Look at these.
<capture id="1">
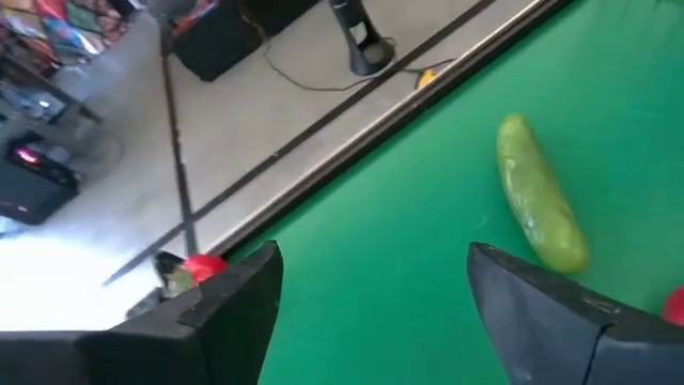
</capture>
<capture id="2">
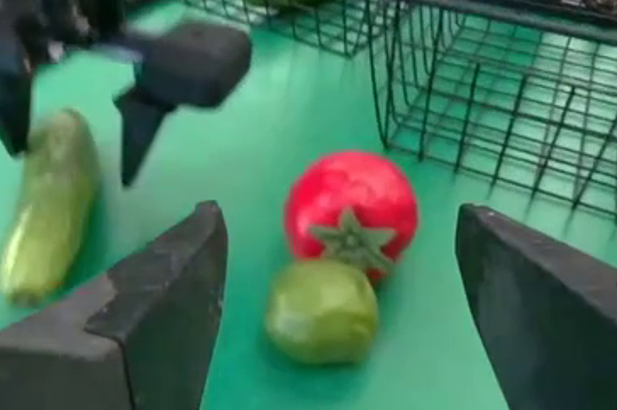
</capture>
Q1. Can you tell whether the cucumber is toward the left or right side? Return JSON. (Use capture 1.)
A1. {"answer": "right"}

